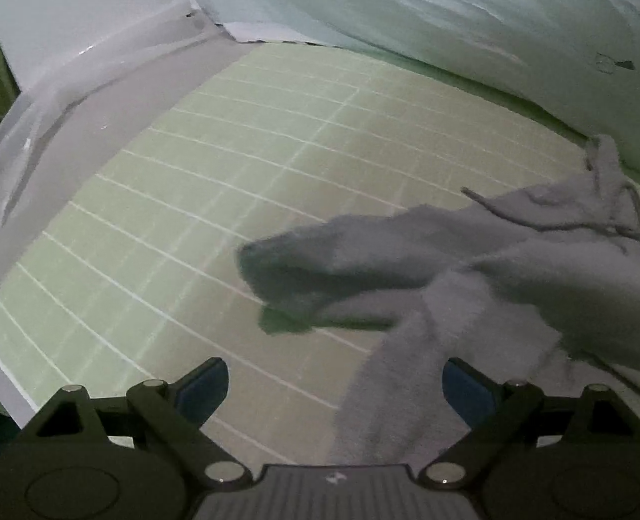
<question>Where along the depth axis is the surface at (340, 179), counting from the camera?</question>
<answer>The camera is 13.9 inches from the surface at (340, 179).</answer>
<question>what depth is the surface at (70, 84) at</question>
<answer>It's roughly 18.4 inches from the lens.</answer>
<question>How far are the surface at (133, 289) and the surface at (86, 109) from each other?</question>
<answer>Roughly 14.9 inches.</answer>
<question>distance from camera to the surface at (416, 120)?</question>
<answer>Maybe 16.3 inches.</answer>
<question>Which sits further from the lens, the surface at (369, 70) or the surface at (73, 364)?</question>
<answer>It would be the surface at (369, 70).</answer>
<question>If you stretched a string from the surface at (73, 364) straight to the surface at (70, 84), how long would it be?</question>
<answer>approx 19.4 inches</answer>
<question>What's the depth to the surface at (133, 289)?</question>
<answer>About 11.3 inches from the camera.</answer>
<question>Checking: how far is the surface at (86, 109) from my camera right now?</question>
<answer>Around 18.2 inches.</answer>
